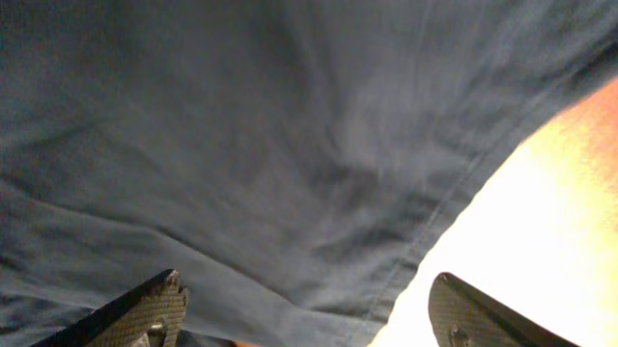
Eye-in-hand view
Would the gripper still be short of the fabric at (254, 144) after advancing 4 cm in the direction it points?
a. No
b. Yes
b.
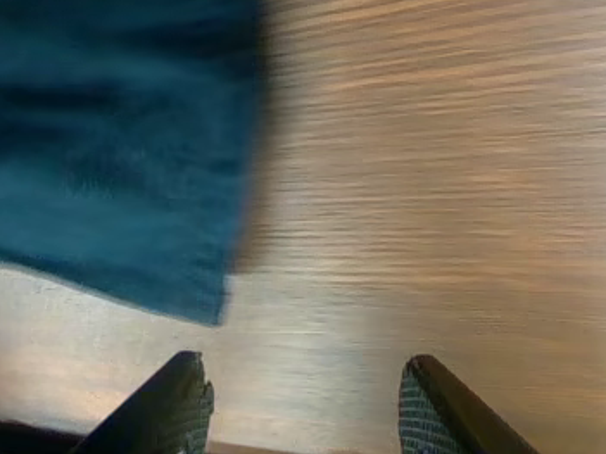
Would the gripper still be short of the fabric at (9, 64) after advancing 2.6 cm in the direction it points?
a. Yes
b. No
a.
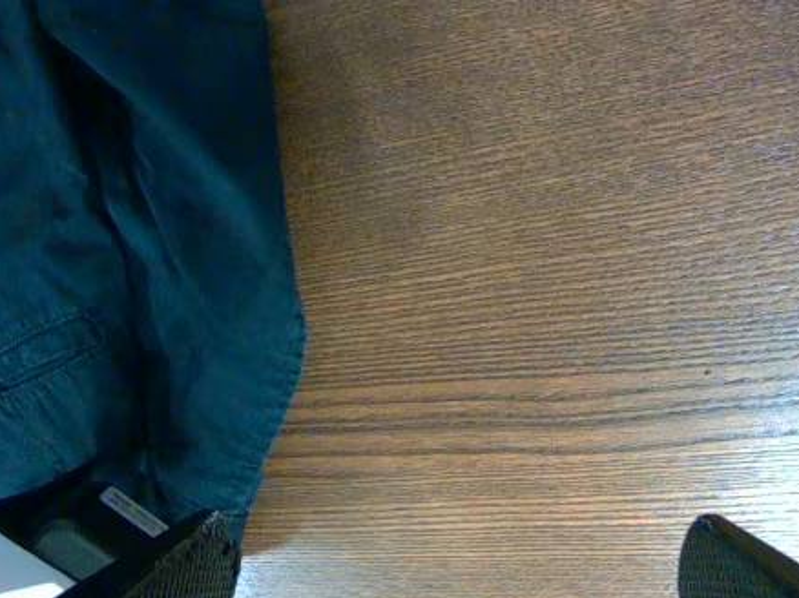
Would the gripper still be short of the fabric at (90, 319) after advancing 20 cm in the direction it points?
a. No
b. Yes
a.
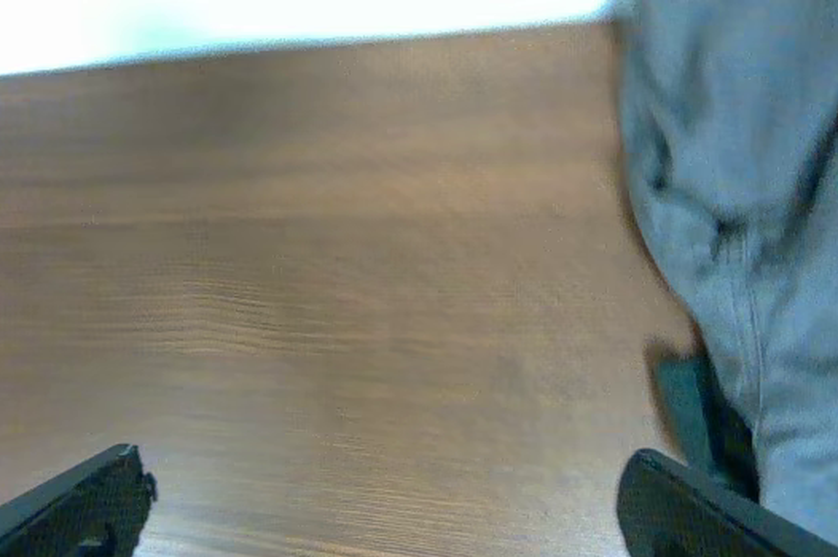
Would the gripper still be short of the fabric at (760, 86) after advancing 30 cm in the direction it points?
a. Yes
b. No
b.
